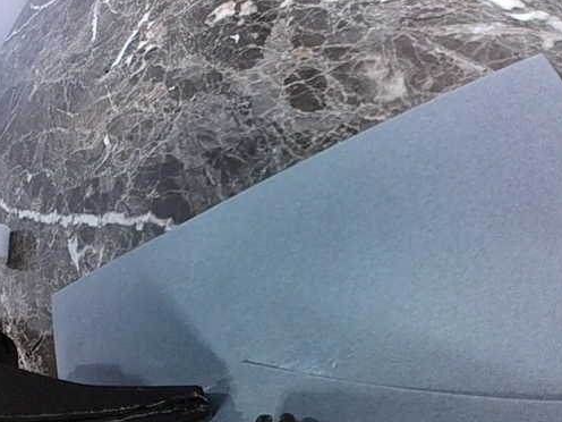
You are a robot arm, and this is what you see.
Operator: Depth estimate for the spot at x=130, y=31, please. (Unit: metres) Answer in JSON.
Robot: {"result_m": 0.20}
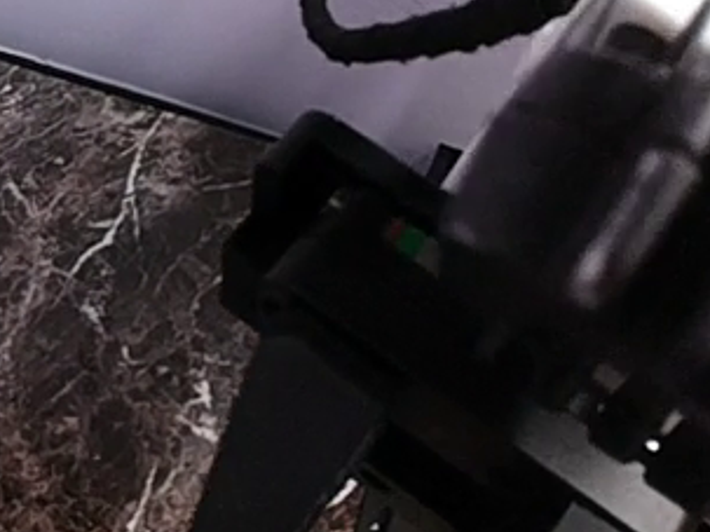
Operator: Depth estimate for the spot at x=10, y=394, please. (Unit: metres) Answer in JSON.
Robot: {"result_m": 0.44}
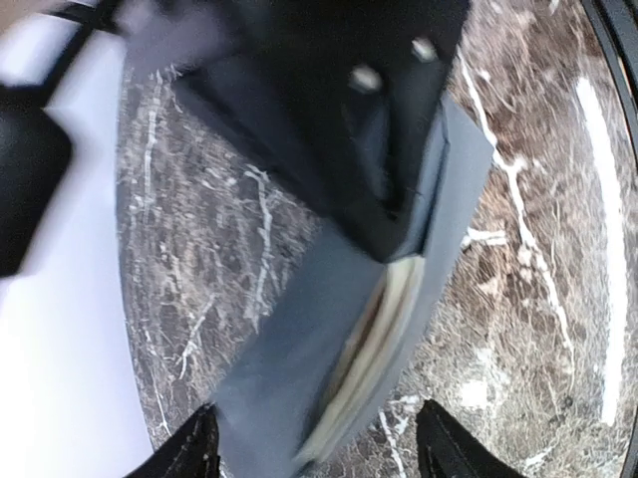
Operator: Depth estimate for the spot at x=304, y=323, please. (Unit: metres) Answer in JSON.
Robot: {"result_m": 0.10}
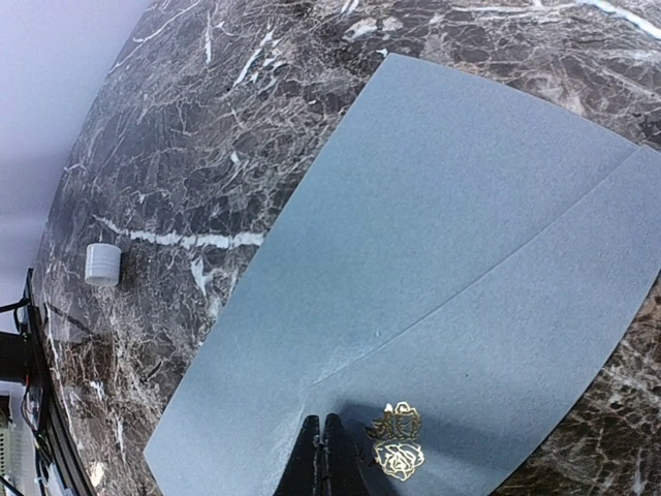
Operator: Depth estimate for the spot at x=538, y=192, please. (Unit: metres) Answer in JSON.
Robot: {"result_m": 0.08}
